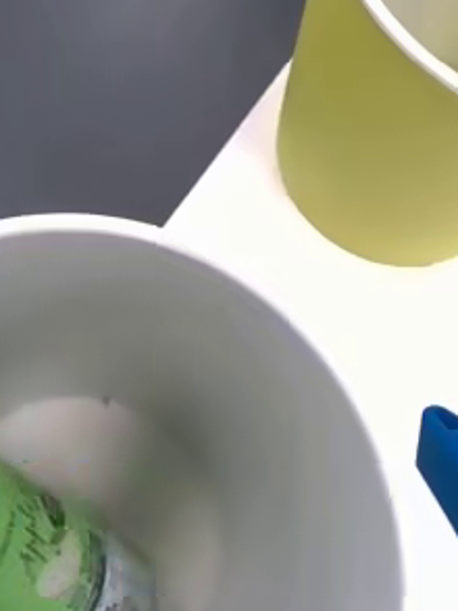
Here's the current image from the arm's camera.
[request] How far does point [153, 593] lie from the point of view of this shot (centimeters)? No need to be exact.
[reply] Around 43cm.
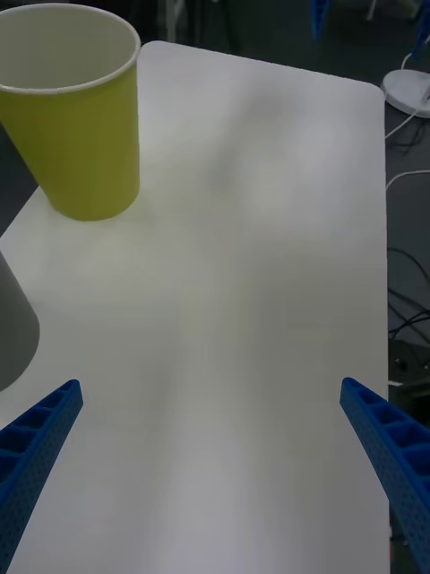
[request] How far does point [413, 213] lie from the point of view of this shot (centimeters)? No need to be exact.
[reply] Around 173cm.
